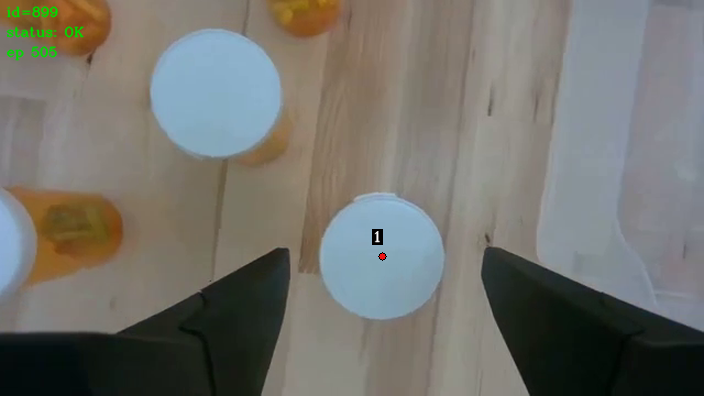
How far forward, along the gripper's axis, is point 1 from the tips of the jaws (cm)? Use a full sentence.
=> Counting only the direction the gripper points, point 1 is ahead of the jaw tips by 1.5 cm.
